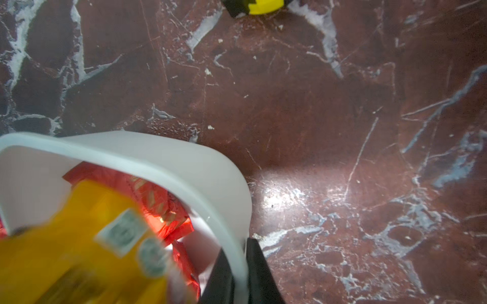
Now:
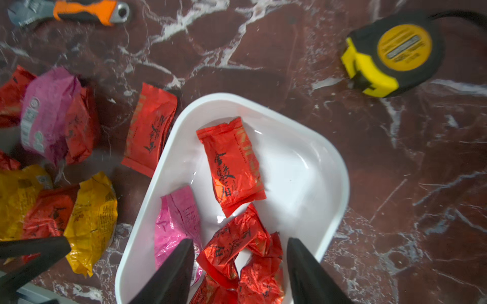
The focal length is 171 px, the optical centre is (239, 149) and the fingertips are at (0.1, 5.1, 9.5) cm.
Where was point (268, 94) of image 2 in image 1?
[145, 87]
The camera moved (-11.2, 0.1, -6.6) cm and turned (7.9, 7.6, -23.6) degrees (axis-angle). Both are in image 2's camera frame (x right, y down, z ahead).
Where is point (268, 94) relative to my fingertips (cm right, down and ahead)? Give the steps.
In image 1: (145, 87)
Lens distortion: small
Corrected for the turn = (145, 87) rotated by (-7.9, -7.6, 23.6) degrees = (150, 72)
Disparity in x = 150 - 268 = -118 px
Pixels from centre = 150 - 239 = -89 px
Depth = (focal length × move right - pixels from centre × move ahead) / disparity = (171 × (-11.2) - (-89) × (-6.6)) / (-118) = (-1915.2 - 587.4) / (-118) = -2502.6 / (-118) = 21.2 cm
Right of the camera ≈ 3.7 cm
Down from the camera ≈ -6.4 cm
From the fingertips = (right, down, depth) - fingertips = (3.7, -6.4, 21.2) - (0.1, 5.1, 9.5) = (3.6, -11.5, 11.7) cm
If I closed now, would that point be between the fingertips? no
